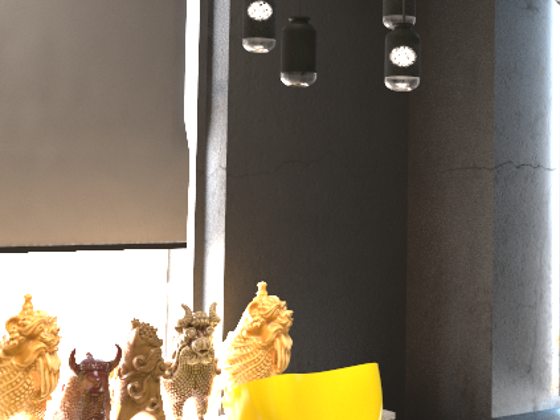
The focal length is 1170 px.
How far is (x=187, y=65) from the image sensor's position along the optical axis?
233 inches

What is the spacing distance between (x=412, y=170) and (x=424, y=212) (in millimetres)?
246

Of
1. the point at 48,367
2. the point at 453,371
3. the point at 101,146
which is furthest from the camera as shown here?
the point at 453,371

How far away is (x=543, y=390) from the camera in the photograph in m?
5.89

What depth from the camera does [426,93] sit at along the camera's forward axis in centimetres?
612

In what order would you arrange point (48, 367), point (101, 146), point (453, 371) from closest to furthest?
point (48, 367) → point (101, 146) → point (453, 371)

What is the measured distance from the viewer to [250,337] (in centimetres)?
526

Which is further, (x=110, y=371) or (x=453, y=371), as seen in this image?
(x=453, y=371)

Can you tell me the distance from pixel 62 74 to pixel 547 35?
2402 mm

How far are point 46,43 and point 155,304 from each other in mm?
1459

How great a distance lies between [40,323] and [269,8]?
5.02 feet

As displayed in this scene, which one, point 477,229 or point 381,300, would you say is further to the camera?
point 381,300

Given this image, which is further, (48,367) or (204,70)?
(204,70)

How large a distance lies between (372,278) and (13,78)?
2.08 meters

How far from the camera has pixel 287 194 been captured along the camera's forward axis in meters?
5.86

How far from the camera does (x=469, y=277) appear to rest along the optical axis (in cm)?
584

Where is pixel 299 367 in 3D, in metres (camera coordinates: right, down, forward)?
(0.10, 0.78, 5.93)

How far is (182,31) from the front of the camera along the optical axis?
5.80 metres

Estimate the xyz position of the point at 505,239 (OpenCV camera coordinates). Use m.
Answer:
(1.11, 0.15, 5.73)

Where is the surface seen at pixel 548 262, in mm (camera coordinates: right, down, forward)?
(1365, 273, 5897)

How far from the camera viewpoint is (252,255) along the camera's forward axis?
5768 millimetres

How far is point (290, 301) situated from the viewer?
589 centimetres

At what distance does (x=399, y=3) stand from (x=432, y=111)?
6.15 ft
